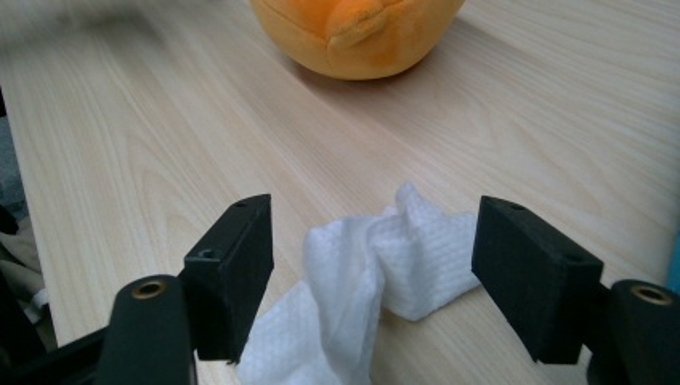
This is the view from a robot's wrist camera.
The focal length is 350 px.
From the viewpoint of this shot, is the spot at pixel 368,348 under 24 cm away? yes
Is the spot at pixel 151,164 in excess of 38 cm from the lens? no
Report the depth value at the wipe @ 377,265. Give it in cm. Leave out the unit. 12.8
Assess if the spot at pixel 422,329 is at a larger distance from the camera than the spot at pixel 87,37. no
